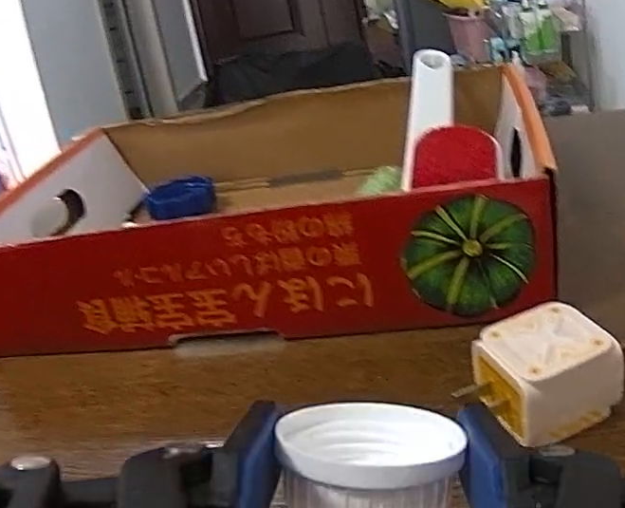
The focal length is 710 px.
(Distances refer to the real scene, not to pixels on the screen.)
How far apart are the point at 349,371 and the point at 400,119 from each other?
0.25 metres

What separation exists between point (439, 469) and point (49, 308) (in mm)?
291

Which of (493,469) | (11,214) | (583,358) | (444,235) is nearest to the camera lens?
(493,469)

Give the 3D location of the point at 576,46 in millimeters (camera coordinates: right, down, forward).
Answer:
(726, -582, 1812)

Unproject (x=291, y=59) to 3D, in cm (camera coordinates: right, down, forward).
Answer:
(-5.7, -49.2, 174.9)

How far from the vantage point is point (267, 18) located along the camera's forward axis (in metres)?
4.57

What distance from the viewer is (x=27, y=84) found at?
8.675 feet

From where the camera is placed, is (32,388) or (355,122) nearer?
(32,388)

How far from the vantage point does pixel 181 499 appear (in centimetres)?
8.4

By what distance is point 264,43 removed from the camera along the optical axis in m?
4.65

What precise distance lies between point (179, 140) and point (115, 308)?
0.23 m

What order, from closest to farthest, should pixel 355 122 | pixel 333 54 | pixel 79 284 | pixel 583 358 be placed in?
pixel 583 358, pixel 79 284, pixel 355 122, pixel 333 54

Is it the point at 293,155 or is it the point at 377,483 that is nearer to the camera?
the point at 377,483

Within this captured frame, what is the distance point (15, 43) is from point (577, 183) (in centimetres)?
265.3

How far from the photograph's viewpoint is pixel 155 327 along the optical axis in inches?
13.74

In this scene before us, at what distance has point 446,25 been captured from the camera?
280.1cm

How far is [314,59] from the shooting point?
171.0 centimetres

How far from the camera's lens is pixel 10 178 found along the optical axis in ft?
9.25

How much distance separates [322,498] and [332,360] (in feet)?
0.67

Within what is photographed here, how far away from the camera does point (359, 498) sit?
0.11 m

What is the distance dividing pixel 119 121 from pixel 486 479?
139.60 inches

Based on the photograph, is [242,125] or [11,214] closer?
[11,214]

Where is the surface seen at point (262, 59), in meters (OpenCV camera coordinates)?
(-0.134, -0.500, 1.778)
